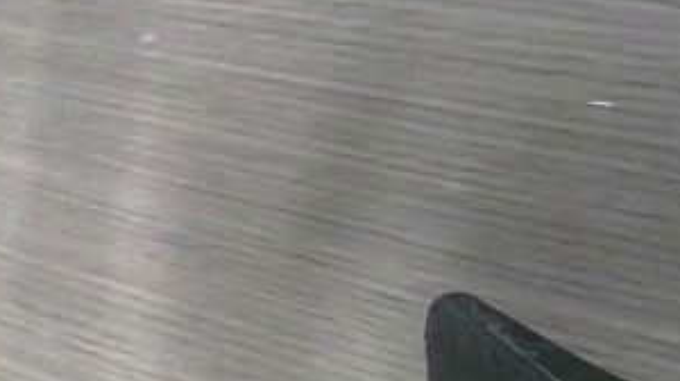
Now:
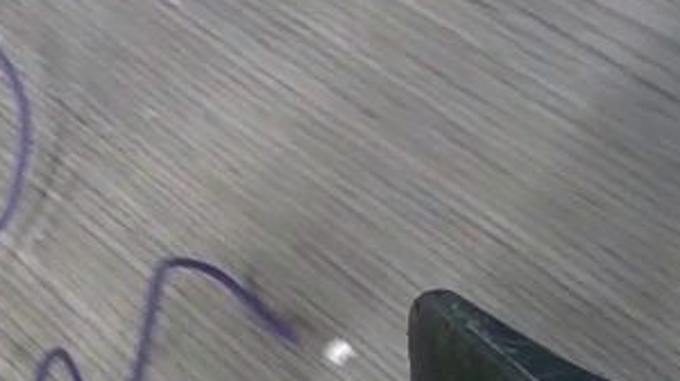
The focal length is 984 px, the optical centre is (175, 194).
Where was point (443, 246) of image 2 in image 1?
out of view
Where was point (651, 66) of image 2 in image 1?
out of view
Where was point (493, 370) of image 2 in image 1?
on the gripper
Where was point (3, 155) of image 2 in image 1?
out of view
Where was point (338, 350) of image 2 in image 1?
out of view
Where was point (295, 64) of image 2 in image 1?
out of view
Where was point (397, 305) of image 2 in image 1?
out of view
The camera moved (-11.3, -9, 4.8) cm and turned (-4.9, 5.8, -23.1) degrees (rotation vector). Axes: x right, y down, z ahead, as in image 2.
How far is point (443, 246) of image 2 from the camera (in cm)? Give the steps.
In image 1: out of view, so can't triangulate
Estimated depth ≈ 17.9 cm
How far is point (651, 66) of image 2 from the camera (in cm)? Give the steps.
In image 1: out of view, so can't triangulate
Estimated depth ≈ 16.5 cm
